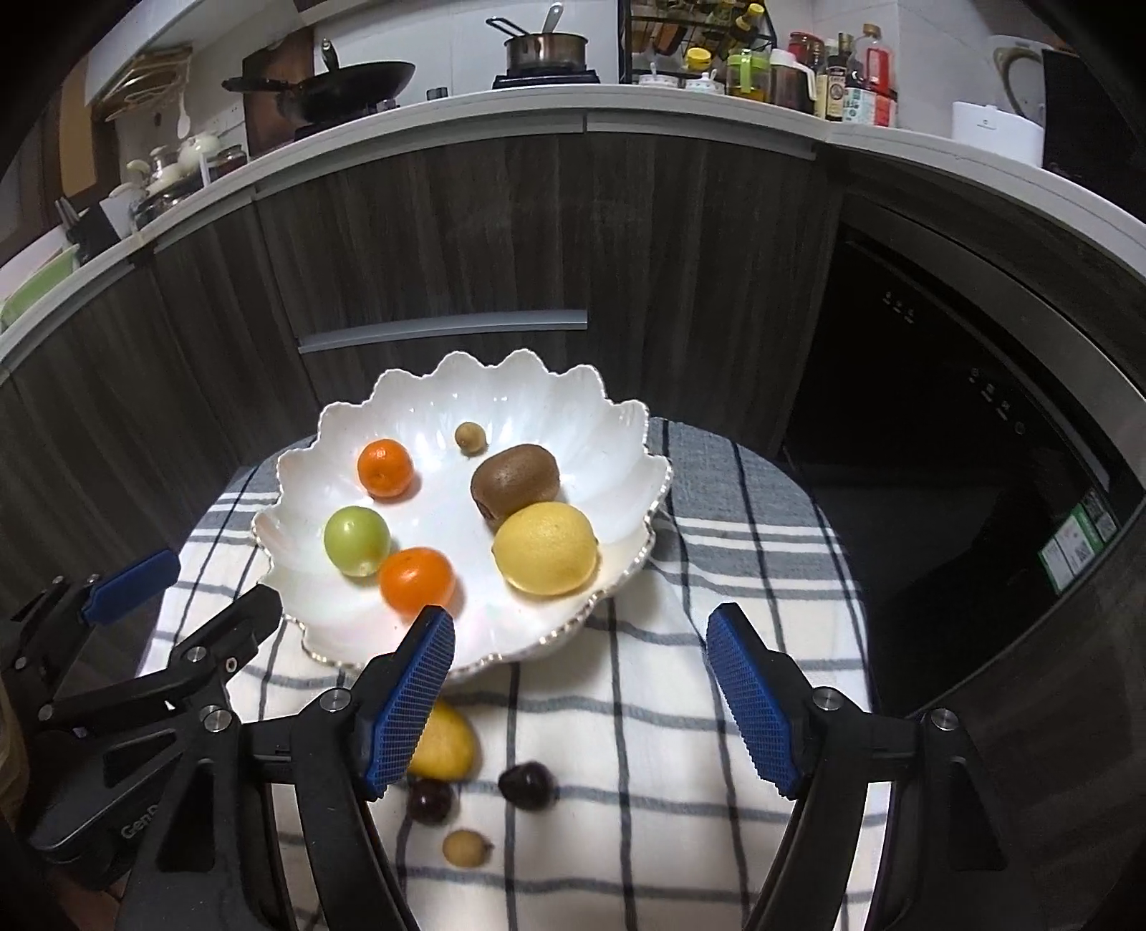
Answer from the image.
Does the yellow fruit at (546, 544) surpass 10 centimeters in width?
no
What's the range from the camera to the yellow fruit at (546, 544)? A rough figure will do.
24 centimeters
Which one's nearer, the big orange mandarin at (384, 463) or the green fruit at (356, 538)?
the green fruit
